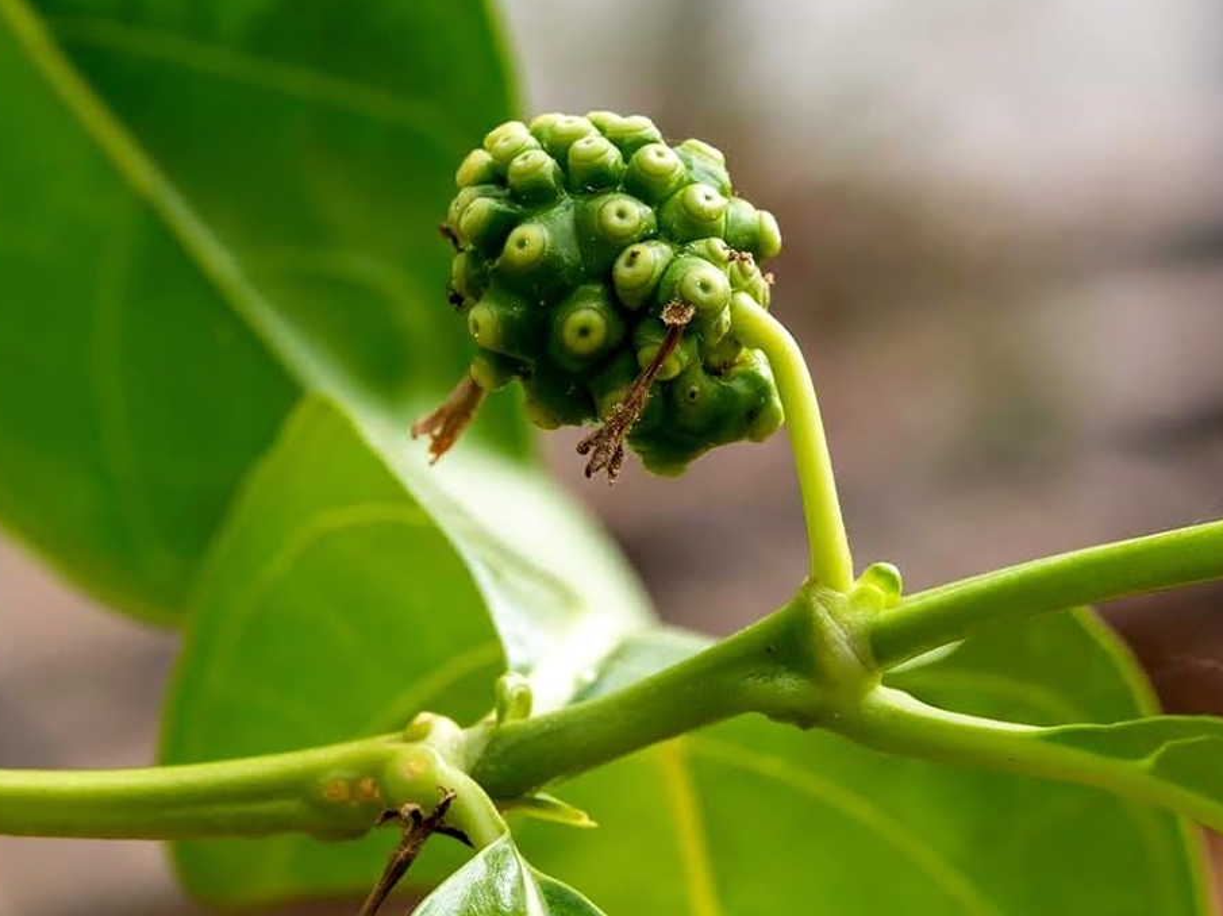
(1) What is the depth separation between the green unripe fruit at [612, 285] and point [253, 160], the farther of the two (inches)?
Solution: That's about 3.8 inches.
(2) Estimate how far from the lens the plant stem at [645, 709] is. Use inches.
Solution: Roughly 7.5 inches.
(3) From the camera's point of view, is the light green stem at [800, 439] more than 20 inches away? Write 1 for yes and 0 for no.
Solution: 0
